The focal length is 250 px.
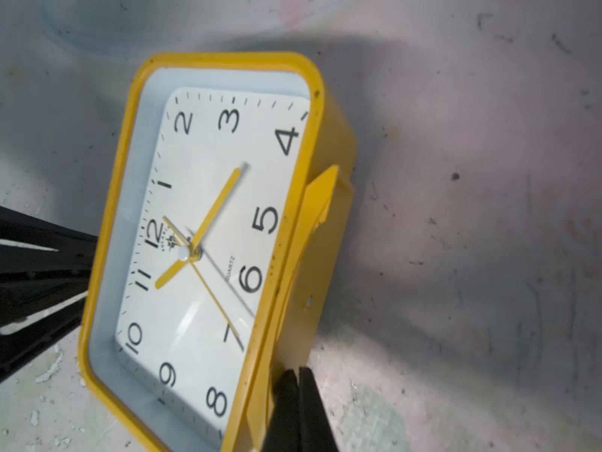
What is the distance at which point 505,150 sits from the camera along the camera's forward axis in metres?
0.110

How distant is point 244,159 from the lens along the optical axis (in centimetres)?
11.0

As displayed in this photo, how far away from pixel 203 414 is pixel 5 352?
0.297 feet

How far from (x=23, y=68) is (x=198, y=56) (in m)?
0.209

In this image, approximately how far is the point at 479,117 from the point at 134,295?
0.179 m

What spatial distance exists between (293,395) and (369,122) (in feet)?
0.367

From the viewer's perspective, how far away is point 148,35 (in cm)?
16.4

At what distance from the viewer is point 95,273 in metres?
0.119

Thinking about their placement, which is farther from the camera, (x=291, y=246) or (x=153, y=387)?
(x=153, y=387)

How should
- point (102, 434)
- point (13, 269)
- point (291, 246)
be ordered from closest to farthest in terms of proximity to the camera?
point (291, 246) < point (13, 269) < point (102, 434)

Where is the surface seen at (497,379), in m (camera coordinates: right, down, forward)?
(0.082, 0.060, 0.107)

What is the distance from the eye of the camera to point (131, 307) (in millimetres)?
126

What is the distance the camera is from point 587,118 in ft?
0.340

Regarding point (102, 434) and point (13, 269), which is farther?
point (102, 434)

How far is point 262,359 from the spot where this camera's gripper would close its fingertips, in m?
0.018

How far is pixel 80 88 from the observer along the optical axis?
180mm

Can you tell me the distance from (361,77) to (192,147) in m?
0.087

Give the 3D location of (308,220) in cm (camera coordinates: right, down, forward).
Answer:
(0.2, -0.1, 8.1)

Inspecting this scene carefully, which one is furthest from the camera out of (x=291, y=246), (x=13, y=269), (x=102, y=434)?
(x=102, y=434)

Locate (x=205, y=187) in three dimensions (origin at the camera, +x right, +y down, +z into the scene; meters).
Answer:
(-0.044, -0.016, 0.115)

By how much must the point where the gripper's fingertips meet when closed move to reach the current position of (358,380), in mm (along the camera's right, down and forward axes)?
(31, 16, 28)

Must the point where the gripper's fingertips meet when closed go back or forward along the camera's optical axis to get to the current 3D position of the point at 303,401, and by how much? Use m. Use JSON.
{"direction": "back", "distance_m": 0.019}

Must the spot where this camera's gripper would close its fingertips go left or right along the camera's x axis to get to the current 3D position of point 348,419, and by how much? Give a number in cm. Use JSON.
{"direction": "right", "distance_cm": 2.6}

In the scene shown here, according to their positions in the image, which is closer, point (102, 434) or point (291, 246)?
point (291, 246)

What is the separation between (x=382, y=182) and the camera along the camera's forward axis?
0.400 feet

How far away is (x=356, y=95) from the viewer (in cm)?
12.7

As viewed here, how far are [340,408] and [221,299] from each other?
0.253 ft
